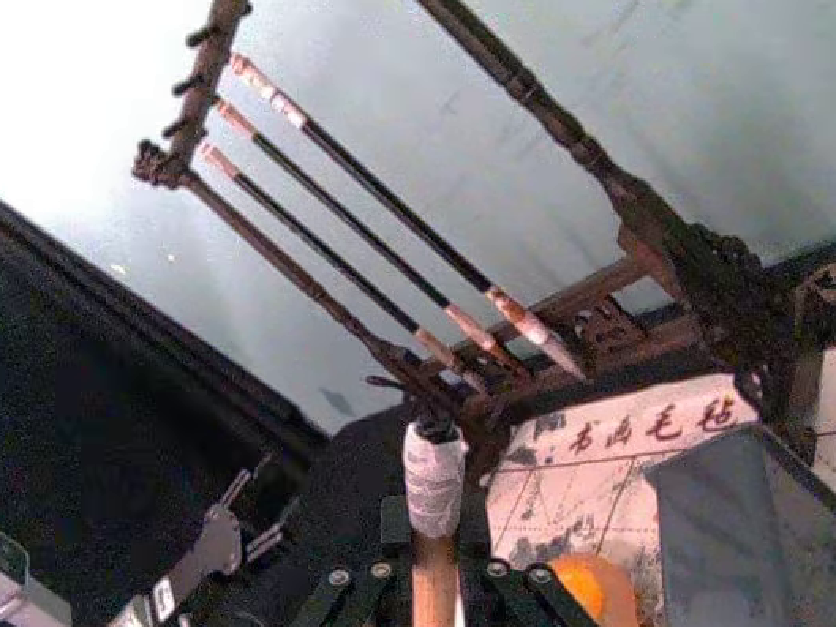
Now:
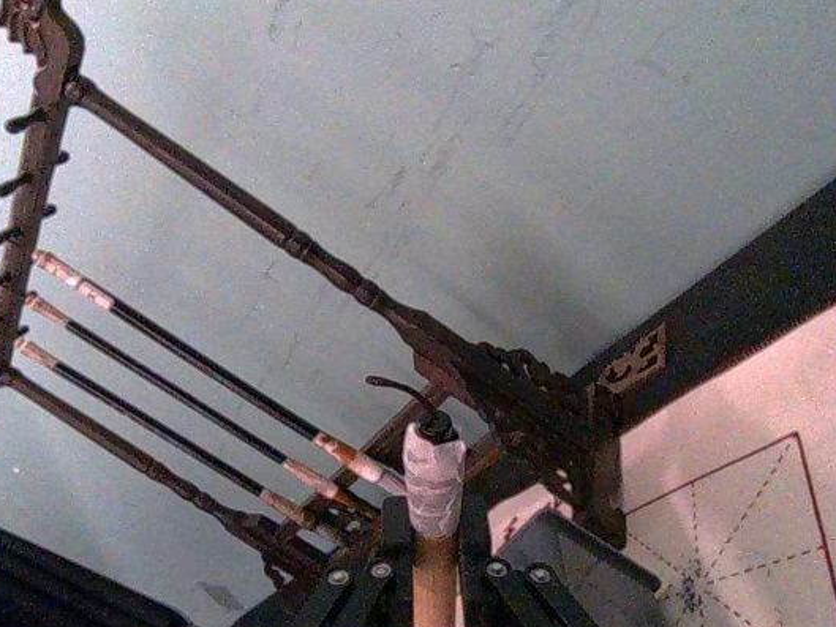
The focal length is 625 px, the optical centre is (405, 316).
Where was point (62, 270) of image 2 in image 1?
[258, 80]
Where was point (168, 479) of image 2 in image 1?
[324, 299]
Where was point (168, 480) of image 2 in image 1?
[324, 301]
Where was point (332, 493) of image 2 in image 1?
[489, 345]
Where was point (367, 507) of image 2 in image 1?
[518, 363]
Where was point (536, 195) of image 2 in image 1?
[799, 53]
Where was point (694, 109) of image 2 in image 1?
out of view
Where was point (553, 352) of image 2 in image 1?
[752, 240]
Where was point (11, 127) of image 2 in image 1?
out of view
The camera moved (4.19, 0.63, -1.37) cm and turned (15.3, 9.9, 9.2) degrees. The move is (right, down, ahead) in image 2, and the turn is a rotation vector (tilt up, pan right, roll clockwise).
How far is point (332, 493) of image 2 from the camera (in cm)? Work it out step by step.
Same point in image 1: (489, 345)
Lens distortion: small
Without the rotation = (489, 345) rotated by (-15.3, -9.9, -9.2) degrees = (399, 511)
Parallax in x = 399 - 332 = 67 px
Pixels from centre = 399 - 405 = -6 px
Depth = (focal length * move right - pixels from centre * move ahead) / parallax = (625 * 4.19 - (-6) * (-1.37)) / 67 = (2618.75 - 8.22) / 67 = 2610.53 / 67 = 39.0 cm
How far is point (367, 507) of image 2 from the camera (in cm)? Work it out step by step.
Same point in image 1: (518, 363)
Lens distortion: small
Without the rotation = (518, 363) rotated by (-15.3, -9.9, -9.2) degrees = (432, 525)
Parallax in x = 432 - 367 = 65 px
Pixels from centre = 432 - 405 = 27 px
Depth = (focal length * move right - pixels from centre * move ahead) / parallax = (625 * 4.19 - 27 * (-1.37)) / 65 = (2618.75 - (-36.99)) / 65 = 2655.74 / 65 = 40.9 cm
